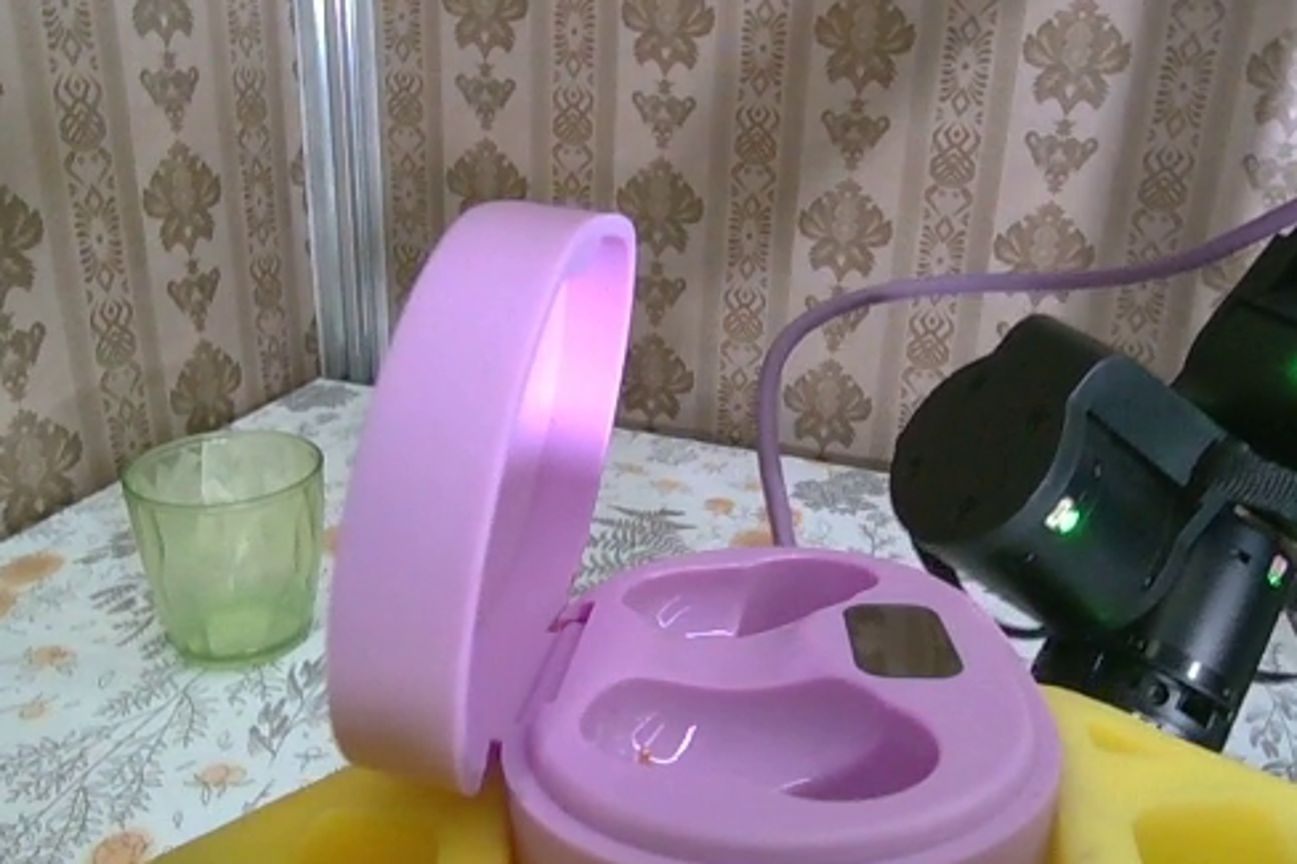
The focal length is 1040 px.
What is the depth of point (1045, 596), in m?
0.261
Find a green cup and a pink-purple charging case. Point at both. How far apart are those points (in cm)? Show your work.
Green cup: pixel (224, 509), depth ≈ 43.8 cm
Pink-purple charging case: pixel (780, 761), depth ≈ 7.5 cm
Offset in the image plane ≈ 23.4 cm
Depth offset = 43.8 − 7.5 = 36.3 cm
Distance = √(offset in the image plane² + depth offset²) = √(23.4² + 36.3²) = 43.2 cm
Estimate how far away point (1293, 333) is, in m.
0.299
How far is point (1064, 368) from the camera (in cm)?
25.6
